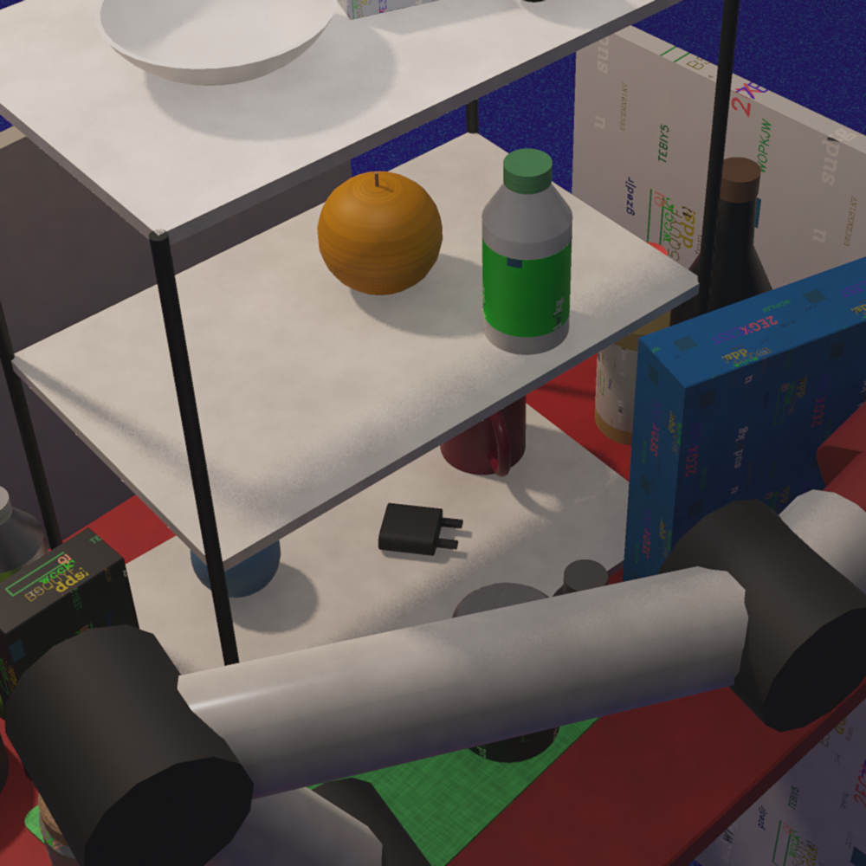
Along the optical axis, the plug seen at 415,529 is offset behind the bowl seen at 211,35 by 35.5 cm.
The depth of the bottle seen at 526,258 is 107.4 cm.
In camera coordinates, point 862,254 has a depth of 140.9 cm.
